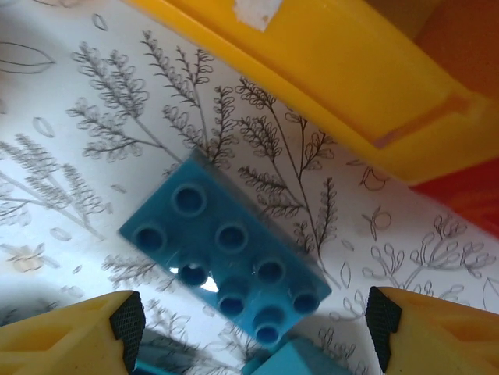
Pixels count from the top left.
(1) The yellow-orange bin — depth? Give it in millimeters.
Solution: Its depth is about 61 millimetres.
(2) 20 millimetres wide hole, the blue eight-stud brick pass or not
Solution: nope
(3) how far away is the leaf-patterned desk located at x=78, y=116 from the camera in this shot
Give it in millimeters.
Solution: Estimated at 95 millimetres.
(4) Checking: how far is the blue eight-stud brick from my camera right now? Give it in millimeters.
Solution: About 92 millimetres from the camera.
